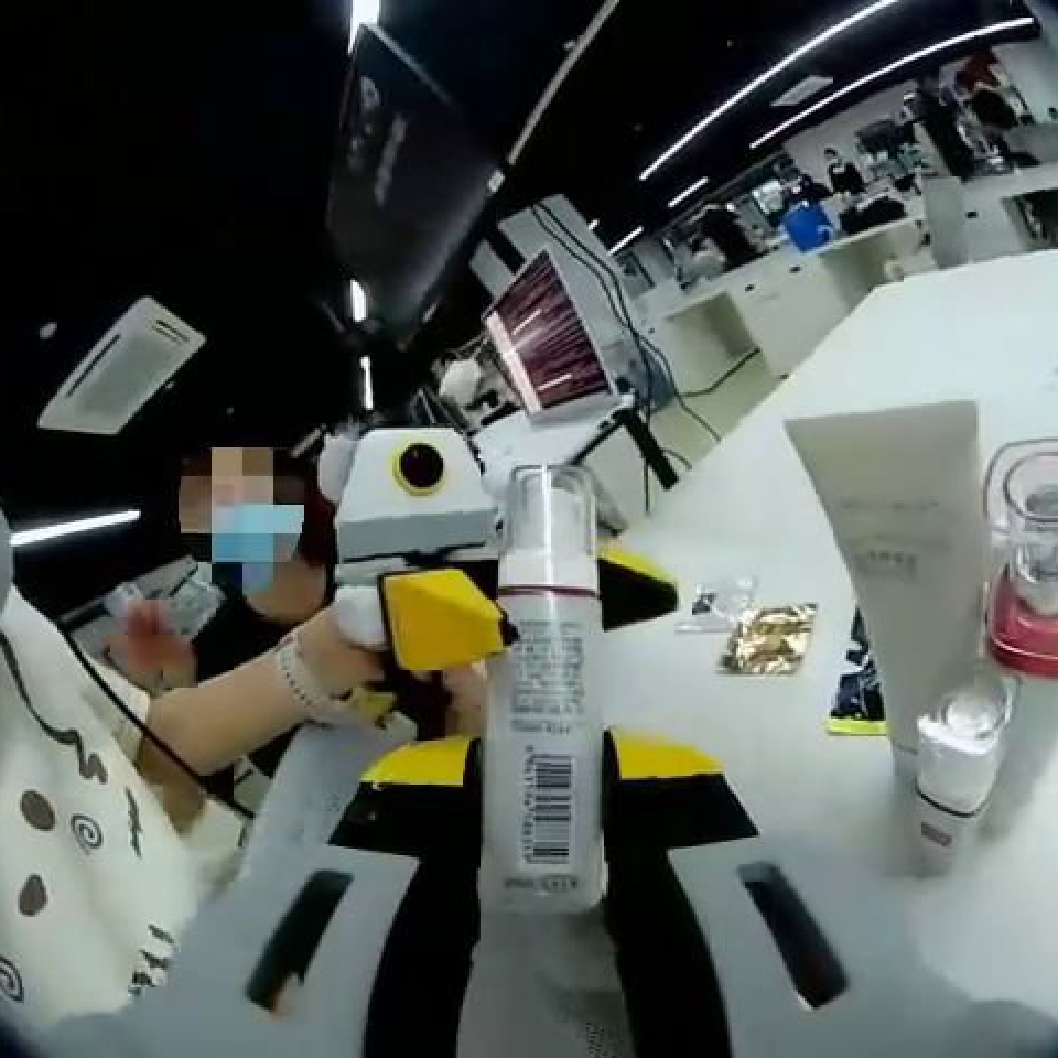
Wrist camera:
Would the claim 'the monitor sits to the left of the gold sachet @ (772, 642) from the camera's view' be accurate?
Yes
Which edge of the photo, left or right, is the gold sachet @ (772, 642) farther from?
Left
In the picture, is moving to the white tube from the centre a move away from or towards the right edge?
Towards
Suppose a cable pulls the monitor and the white pump bottle @ (547, 750) toward the lens at the same speed. Does the white pump bottle @ (547, 750) arrive first?
Yes
Which way should I push the monitor to get it closer to the white tube: right or left, from the camera's view?
Right
